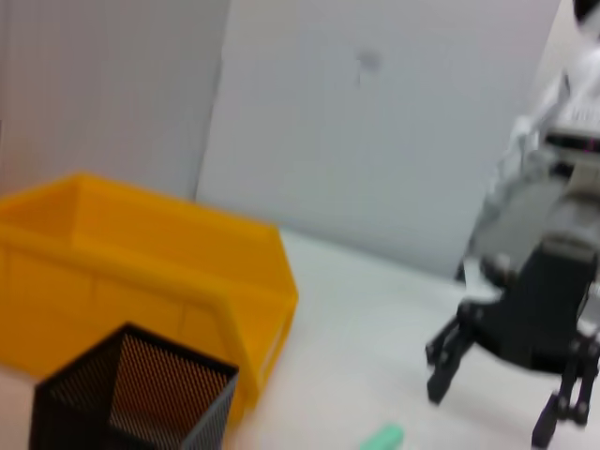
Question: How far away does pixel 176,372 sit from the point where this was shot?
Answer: 341 millimetres.

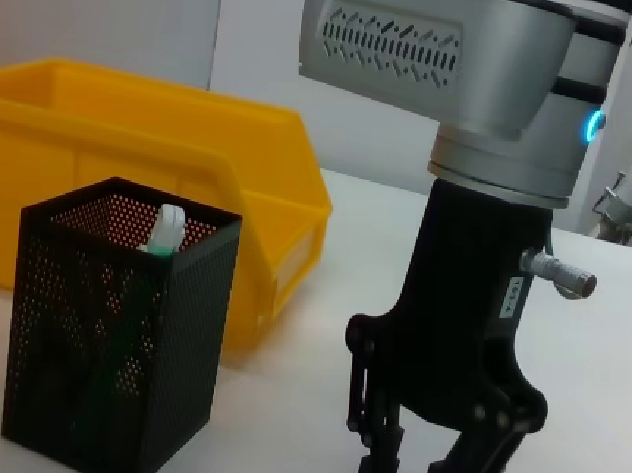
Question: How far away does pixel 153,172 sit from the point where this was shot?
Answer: 474 millimetres.

